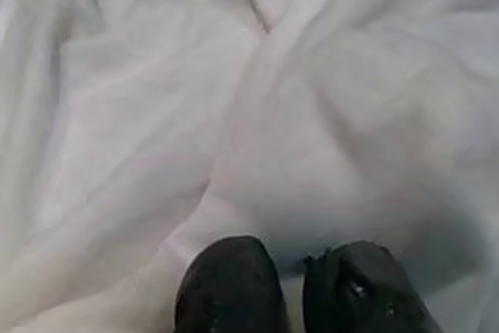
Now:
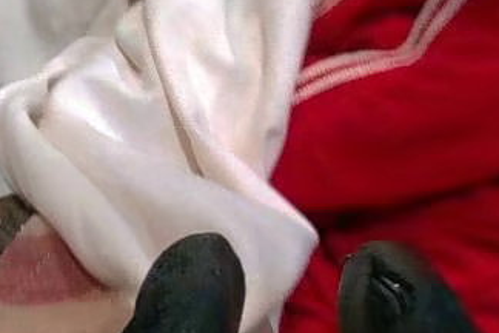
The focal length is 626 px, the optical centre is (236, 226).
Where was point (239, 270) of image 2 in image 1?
on the gripper
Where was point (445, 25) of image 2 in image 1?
out of view
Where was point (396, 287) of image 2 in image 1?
on the gripper
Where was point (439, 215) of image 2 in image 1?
out of view
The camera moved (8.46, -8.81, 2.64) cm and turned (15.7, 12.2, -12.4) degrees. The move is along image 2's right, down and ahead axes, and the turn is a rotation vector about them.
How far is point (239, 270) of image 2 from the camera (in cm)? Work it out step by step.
Same point in image 1: it moves with the camera, so can't triangulate
Estimated depth ~ 10.0 cm
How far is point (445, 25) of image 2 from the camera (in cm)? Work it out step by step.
Same point in image 1: out of view, so can't triangulate
Estimated depth ~ 19.0 cm
